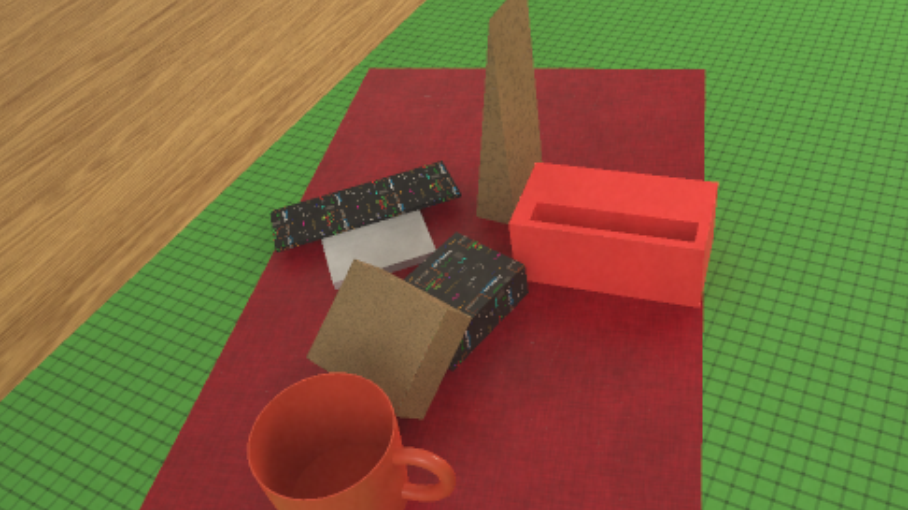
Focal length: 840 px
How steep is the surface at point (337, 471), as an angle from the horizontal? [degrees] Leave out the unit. 0
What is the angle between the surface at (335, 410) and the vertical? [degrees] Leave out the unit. 4
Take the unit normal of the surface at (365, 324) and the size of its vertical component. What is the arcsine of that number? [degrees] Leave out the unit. 54
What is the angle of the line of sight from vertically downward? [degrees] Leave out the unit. 46
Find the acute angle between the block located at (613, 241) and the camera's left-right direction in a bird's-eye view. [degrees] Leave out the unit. 20
